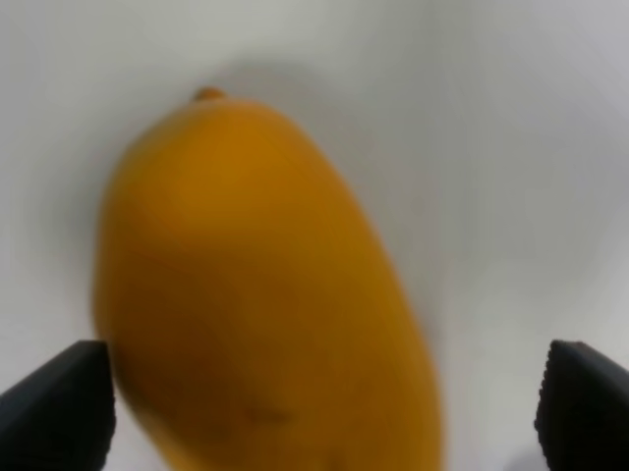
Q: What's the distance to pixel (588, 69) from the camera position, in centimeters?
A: 17.2 centimeters
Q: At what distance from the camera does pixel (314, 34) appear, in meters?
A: 0.157 meters
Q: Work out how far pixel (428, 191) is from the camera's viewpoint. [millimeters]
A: 165 millimeters
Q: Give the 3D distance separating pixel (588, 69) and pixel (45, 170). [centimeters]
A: 14.8 centimeters
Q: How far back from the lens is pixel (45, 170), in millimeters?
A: 145 millimeters
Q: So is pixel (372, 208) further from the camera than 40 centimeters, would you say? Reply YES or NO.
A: NO
